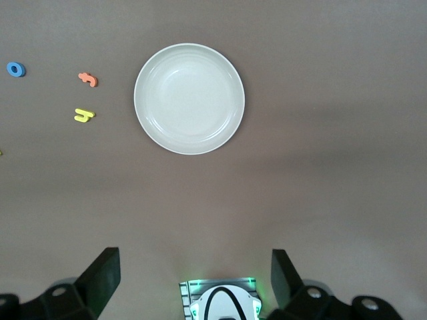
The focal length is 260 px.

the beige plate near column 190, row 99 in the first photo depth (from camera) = 19 in
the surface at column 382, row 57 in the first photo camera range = 18 in
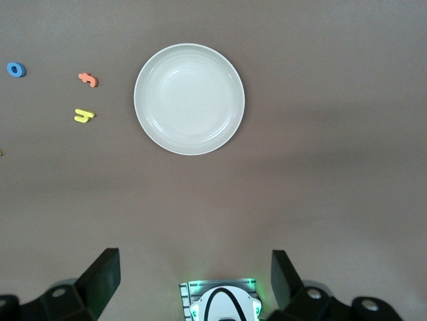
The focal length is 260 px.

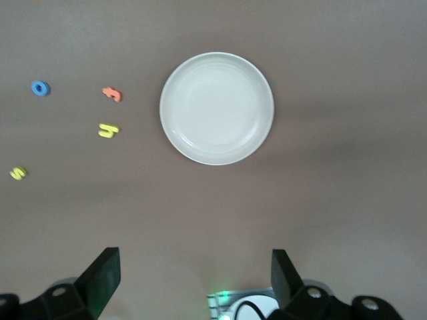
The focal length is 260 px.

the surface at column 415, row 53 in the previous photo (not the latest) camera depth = 18 in
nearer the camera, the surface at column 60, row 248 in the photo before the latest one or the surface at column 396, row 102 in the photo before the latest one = the surface at column 396, row 102 in the photo before the latest one
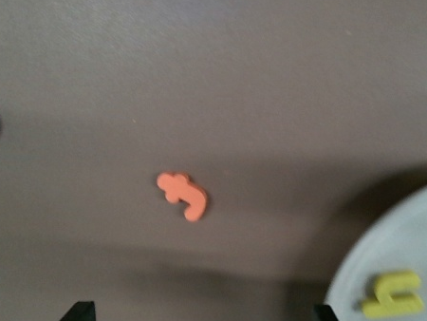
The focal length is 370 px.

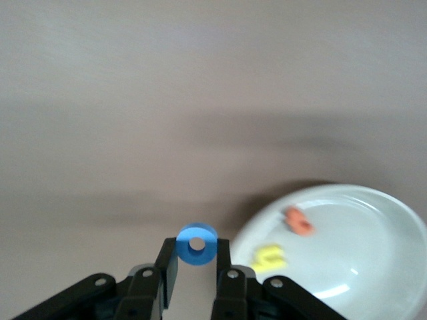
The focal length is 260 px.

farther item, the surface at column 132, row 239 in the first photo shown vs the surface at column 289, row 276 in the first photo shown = the surface at column 132, row 239 in the first photo shown
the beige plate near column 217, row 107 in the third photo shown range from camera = 19 in
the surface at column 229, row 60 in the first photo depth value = 18 in
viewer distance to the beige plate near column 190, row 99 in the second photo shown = 19 in
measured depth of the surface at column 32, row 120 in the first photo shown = 19 in
